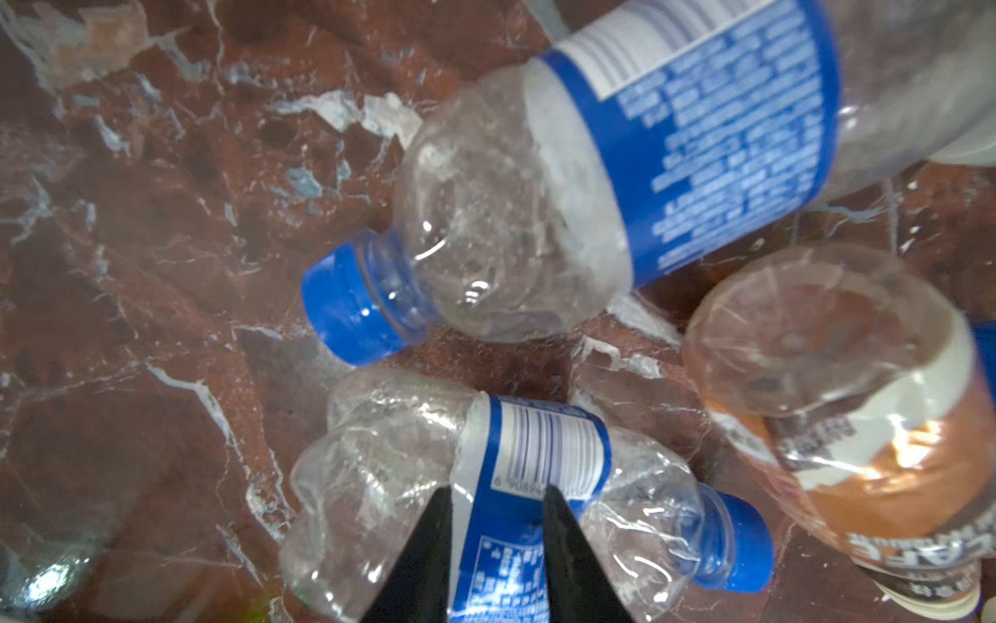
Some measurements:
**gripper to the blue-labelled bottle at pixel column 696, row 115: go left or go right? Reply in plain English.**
Right!

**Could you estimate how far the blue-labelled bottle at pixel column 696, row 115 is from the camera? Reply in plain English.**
It's roughly 6.0 centimetres from the lens.

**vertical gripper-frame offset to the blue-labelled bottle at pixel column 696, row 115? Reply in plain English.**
A correction of 8.9 centimetres up.

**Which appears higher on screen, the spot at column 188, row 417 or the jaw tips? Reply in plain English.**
The spot at column 188, row 417 is higher in the picture.

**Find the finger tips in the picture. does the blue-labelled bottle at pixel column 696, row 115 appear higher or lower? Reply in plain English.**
The blue-labelled bottle at pixel column 696, row 115 is higher in the picture.

